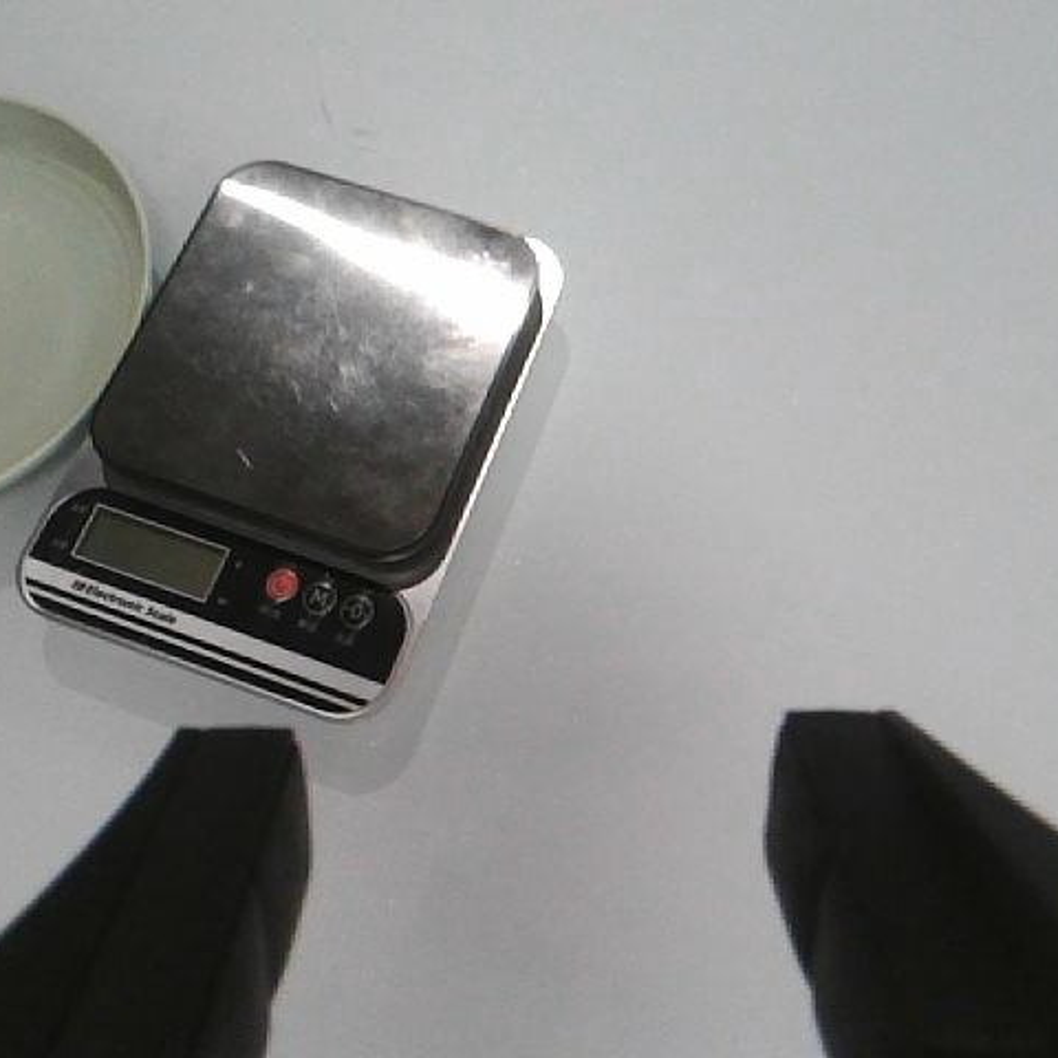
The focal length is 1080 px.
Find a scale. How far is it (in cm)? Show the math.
Position in the image: (305, 406)
Edges: (192, 667), (386, 194)
Apparent size = √((386 - 192)² + (667 - 194)²) = 511 px
Real size ≈ 19.4 cm
Distance from the camera = focal length · real size / apparent size = 1080 · 19.4 / 511 = 41.0 cm
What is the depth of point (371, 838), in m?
0.37
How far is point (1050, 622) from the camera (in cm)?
39.5
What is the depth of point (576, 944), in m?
0.36
